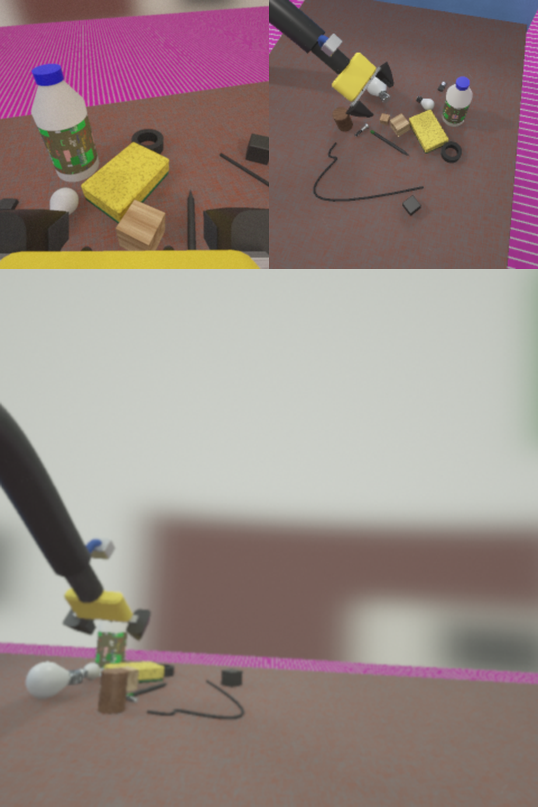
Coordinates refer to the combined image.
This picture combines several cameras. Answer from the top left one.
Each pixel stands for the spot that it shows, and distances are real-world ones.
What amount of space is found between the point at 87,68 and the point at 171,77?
0.853 meters

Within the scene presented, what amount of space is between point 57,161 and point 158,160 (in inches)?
5.12

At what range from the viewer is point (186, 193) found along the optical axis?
11.21 inches

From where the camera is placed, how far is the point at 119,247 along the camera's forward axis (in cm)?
23.9

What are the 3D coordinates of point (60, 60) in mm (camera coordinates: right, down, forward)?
(-798, -803, 2489)

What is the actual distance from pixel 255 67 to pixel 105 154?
86.64 inches

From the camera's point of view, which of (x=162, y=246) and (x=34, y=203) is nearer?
(x=162, y=246)

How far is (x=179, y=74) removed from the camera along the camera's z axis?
2.038m

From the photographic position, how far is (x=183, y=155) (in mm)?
338

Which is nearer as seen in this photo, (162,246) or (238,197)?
(162,246)

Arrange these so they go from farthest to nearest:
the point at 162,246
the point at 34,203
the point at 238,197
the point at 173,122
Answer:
1. the point at 173,122
2. the point at 34,203
3. the point at 238,197
4. the point at 162,246

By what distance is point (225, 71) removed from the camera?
6.651 ft

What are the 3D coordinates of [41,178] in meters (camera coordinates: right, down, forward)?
(-0.131, 0.062, 0.326)

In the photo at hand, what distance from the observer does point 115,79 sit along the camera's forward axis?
202.3 centimetres

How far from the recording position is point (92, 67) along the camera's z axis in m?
2.293

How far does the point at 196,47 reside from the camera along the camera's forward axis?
260.7 cm

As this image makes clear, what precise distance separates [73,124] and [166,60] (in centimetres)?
223.1
